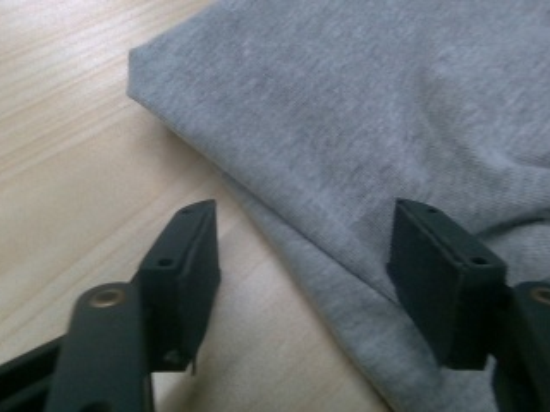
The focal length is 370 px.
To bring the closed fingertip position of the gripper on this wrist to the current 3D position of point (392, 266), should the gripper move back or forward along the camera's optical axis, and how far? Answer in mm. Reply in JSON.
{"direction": "back", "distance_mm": 19}

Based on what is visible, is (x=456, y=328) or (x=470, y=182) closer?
(x=456, y=328)

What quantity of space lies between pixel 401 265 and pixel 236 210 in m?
0.047

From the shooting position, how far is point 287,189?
0.101m

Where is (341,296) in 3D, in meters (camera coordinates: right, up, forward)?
(0.016, -0.022, 0.091)

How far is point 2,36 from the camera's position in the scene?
15.2 centimetres

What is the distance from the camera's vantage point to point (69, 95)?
0.139 meters

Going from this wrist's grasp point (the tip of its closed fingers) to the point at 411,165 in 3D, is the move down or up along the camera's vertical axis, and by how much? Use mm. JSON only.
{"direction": "up", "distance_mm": 19}

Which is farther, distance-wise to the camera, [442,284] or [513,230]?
[513,230]

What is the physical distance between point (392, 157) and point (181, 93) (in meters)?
0.065

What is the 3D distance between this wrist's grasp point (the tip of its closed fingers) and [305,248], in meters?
0.017

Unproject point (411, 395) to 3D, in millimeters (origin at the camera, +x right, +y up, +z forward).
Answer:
(30, -41, 81)

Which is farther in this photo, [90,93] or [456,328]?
[90,93]

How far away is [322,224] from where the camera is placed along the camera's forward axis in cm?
9.8

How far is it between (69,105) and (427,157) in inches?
4.99

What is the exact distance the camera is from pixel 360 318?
0.089 metres

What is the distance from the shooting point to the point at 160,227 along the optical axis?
116mm

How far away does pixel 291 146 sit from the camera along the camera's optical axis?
111 mm

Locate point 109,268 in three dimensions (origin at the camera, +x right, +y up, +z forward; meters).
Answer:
(-0.049, -0.018, 0.109)

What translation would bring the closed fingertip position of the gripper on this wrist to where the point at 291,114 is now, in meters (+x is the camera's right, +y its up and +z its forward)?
(-0.003, 0.036, 0.003)

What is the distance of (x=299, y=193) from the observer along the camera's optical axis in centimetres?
10.2

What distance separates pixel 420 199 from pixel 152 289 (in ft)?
0.242

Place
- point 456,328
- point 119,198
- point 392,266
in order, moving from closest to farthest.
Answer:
1. point 456,328
2. point 392,266
3. point 119,198

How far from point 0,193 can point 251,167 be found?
8.3 centimetres

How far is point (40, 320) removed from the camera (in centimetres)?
10.1

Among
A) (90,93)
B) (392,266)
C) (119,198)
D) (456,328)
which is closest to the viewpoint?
(456,328)
